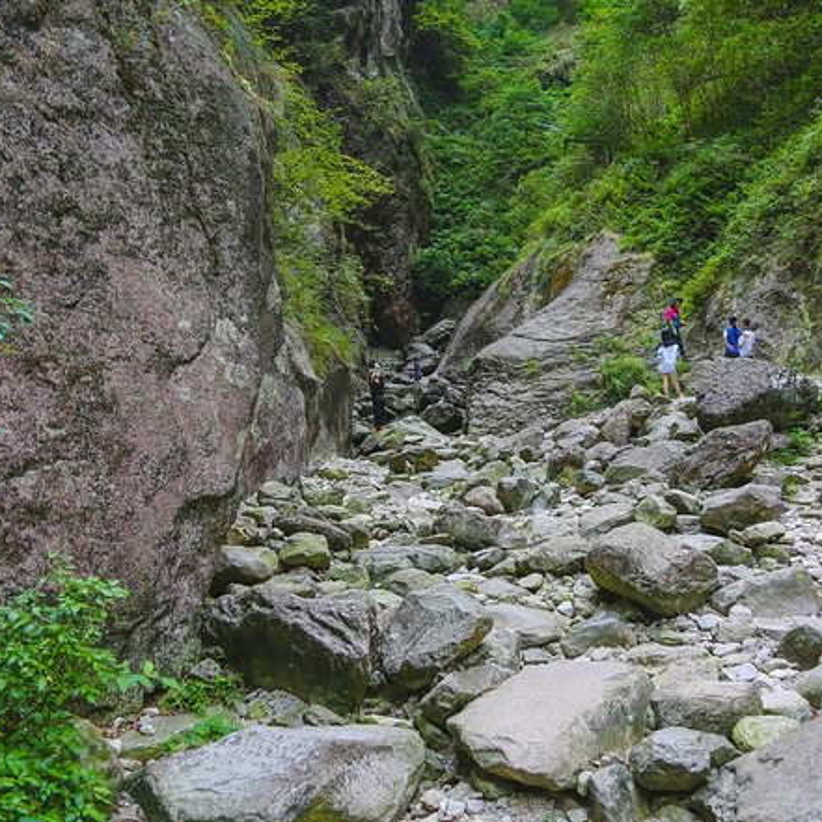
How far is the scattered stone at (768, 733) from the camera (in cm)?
403.9
